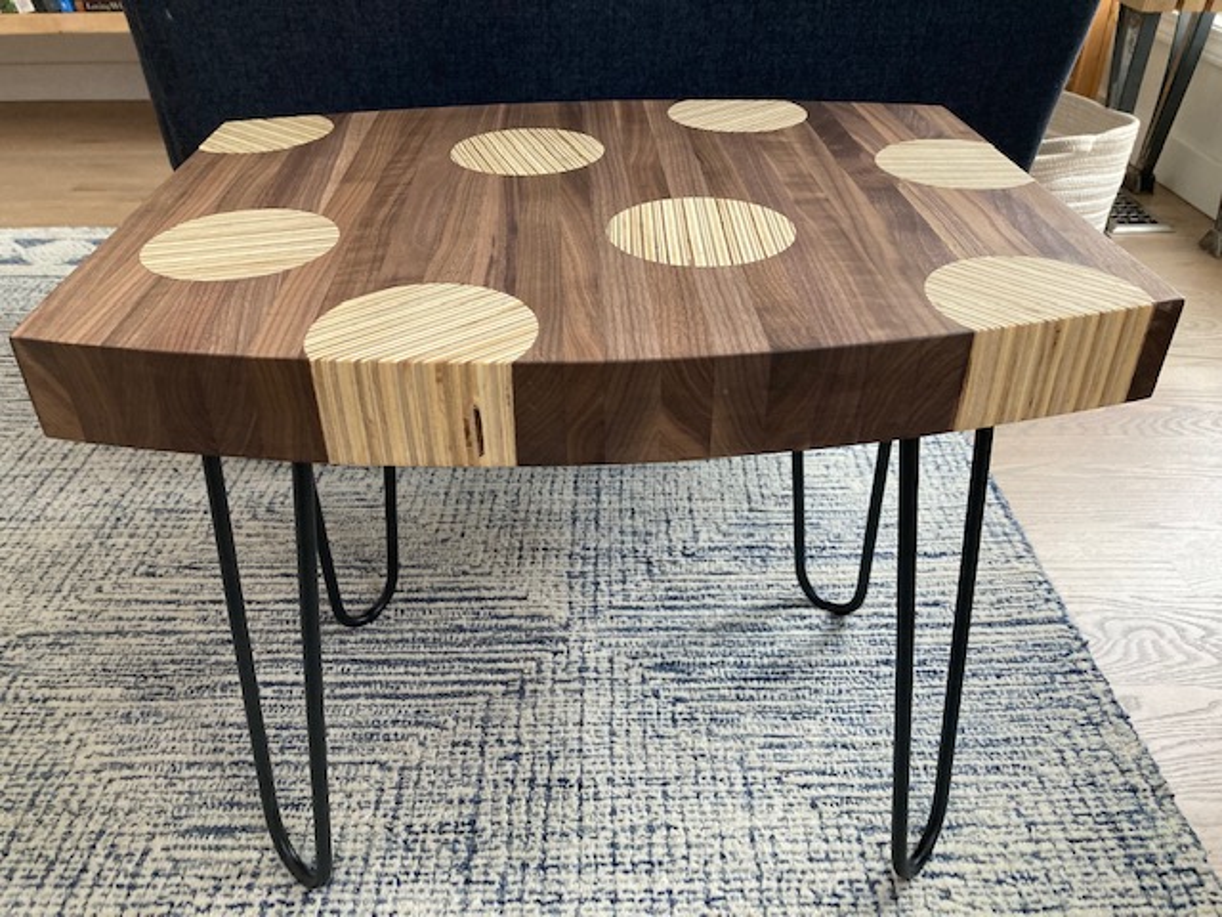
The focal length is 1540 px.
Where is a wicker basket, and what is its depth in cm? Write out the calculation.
Location: (1085, 155)
Endpoints: (1083, 218), (1089, 100)
Span in the image = sqrt((1089 - 1083)^2 + (218 - 100)^2) = 118 px
Actual span ≈ 19.0 cm
Distance from the camera = focal length * actual span / span in the image = 1540 * 19.0 / 118 = 248.0 cm
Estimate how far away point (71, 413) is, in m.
1.154
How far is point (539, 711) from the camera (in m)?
1.760
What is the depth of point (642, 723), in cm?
173.9
